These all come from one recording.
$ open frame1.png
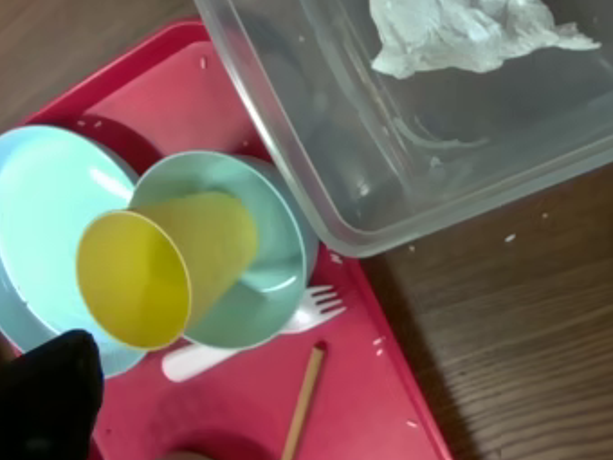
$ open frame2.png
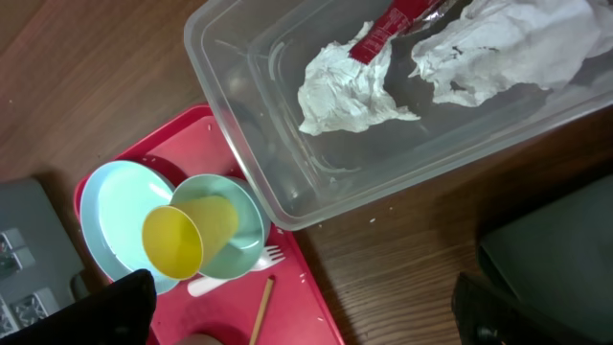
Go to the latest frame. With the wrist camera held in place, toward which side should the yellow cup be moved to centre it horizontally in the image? Right
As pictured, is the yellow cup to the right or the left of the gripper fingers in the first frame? Left
